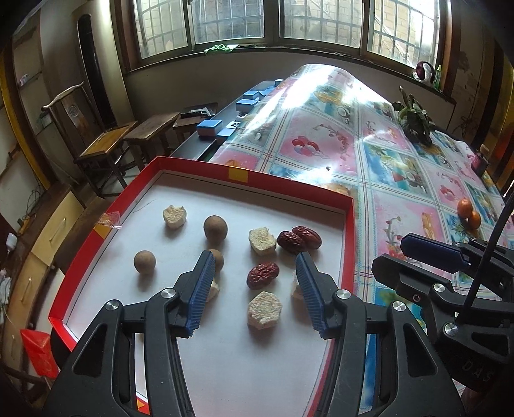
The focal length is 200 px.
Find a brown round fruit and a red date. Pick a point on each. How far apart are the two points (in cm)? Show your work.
Brown round fruit: at (215, 226), depth ≈ 18.1 cm
Red date: at (261, 274), depth ≈ 15.7 cm
Offset across the image ≈ 5.6 cm
Depth offset = 18.1 - 15.7 = 2.4 cm
Distance = sqrt(offset across the image^2 + depth offset^2) = sqrt(5.6^2 + 2.4^2) = 6.1 cm
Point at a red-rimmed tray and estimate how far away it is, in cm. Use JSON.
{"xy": [238, 370], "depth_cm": 11.8}
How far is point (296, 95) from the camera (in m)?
0.360
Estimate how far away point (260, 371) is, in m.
0.117
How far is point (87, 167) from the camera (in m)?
1.026
